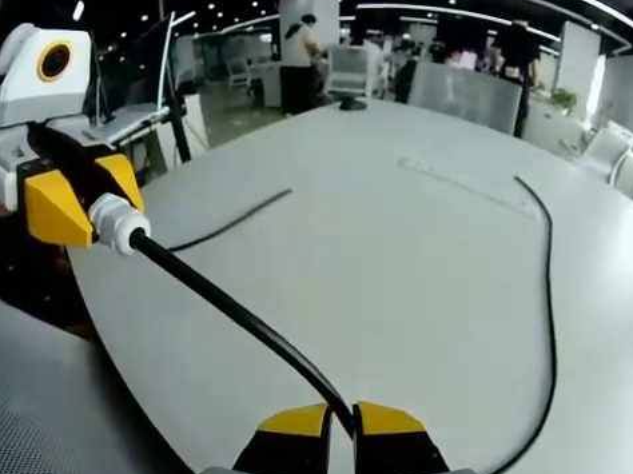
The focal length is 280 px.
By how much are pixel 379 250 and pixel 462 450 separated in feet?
0.818

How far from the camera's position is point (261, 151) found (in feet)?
2.101

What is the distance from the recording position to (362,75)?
7.907ft

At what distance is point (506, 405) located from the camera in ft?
0.579

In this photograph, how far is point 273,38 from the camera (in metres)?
3.981

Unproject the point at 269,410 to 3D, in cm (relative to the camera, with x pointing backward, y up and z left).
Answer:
(-20.0, -14.2, 4.1)

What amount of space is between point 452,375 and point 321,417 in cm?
18.5

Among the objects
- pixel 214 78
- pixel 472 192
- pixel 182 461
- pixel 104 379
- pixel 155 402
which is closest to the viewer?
pixel 182 461

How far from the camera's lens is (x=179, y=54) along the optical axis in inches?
144.08

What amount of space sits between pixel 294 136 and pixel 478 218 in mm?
499

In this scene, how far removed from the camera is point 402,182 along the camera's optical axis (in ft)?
1.610

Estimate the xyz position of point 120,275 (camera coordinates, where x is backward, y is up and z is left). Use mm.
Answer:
(-338, -48, 286)

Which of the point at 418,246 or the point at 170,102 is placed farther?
the point at 170,102

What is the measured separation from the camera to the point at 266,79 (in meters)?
3.726

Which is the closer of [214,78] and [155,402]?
[155,402]

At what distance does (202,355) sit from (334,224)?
24.3 centimetres

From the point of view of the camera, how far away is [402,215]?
408 mm
